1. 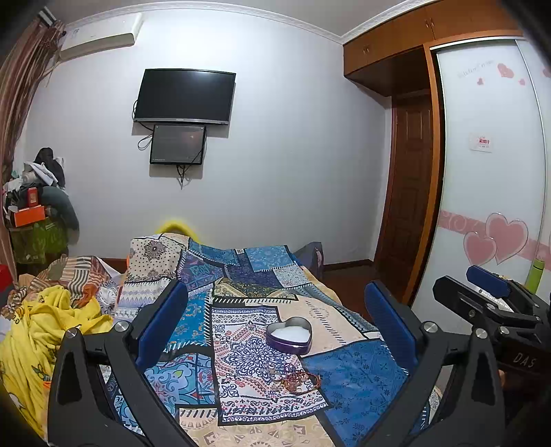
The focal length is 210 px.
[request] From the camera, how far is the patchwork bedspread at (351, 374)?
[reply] 0.29 m.
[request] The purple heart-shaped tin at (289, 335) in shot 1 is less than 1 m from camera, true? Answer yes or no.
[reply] Yes.
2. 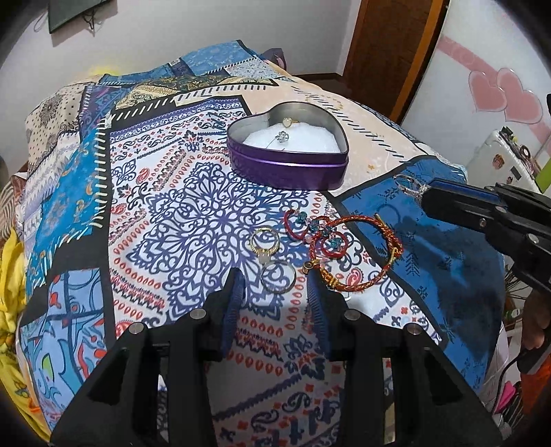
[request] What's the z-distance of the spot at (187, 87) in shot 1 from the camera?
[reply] 1.21 m.
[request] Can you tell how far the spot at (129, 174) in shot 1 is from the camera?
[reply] 1.27 m.
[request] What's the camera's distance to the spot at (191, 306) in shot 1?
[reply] 0.45 m.
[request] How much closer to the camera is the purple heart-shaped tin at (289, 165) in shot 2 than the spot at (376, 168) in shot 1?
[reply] 1.95 m.
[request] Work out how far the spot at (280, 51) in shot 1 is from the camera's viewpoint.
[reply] 1.43 m.
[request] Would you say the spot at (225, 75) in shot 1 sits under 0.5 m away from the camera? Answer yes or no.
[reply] No.
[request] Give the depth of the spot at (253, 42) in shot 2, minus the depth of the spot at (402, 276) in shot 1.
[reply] -0.74 m.
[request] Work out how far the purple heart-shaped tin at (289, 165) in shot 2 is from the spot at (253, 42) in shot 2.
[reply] 1.58 m.
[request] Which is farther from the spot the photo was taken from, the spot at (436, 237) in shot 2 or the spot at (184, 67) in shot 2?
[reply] The spot at (184, 67) in shot 2.
